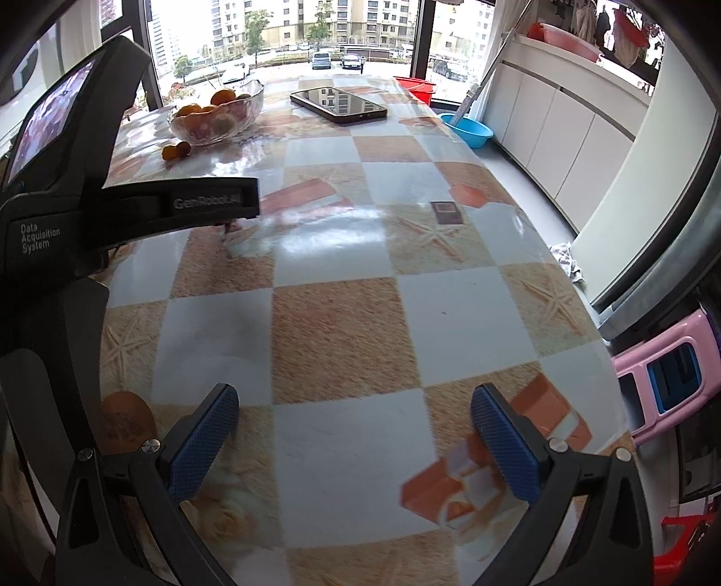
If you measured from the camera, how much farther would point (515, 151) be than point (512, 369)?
Around 113.2 cm, I think.
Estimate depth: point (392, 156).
Close to 22.5 cm.
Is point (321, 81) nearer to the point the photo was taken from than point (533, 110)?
yep
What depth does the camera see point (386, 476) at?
9.7 cm or so.
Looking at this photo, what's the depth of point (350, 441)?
10.5 cm.
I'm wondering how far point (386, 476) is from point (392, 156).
I get 24.4 cm.
